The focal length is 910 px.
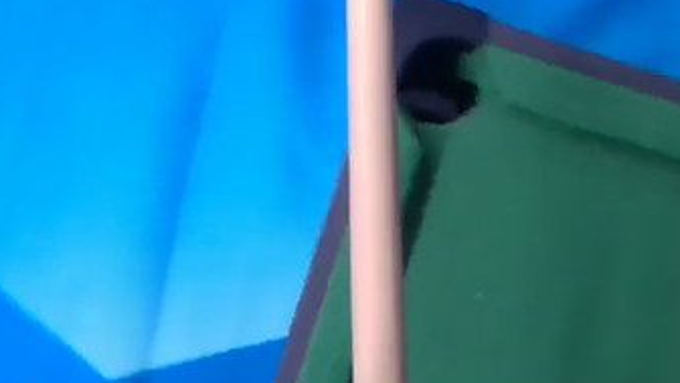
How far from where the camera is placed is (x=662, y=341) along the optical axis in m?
0.37

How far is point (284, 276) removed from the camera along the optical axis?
430 mm

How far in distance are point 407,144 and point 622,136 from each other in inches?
3.32

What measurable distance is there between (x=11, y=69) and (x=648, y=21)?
291 mm

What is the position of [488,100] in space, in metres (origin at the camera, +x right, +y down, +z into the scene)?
(0.060, -0.037, 0.370)

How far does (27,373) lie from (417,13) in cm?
24.9

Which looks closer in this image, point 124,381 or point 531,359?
point 531,359

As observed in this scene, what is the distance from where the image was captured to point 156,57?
42.7cm

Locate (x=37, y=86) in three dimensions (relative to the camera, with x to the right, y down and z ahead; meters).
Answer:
(-0.137, -0.047, 0.430)

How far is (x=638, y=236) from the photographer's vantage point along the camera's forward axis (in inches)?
14.60

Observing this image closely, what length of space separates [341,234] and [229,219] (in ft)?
0.29

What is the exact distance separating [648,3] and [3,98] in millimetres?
297

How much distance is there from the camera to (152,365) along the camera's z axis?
43.4cm

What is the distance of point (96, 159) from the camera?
431 millimetres

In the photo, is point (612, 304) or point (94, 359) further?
point (94, 359)

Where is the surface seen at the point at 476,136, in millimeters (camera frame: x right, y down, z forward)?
(56, -22, 372)

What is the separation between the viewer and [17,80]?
43.0 cm

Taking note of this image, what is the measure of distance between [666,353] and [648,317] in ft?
0.06

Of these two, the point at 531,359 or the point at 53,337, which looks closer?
the point at 531,359

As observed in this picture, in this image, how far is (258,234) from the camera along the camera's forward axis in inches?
16.90

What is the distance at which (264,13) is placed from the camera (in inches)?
16.72
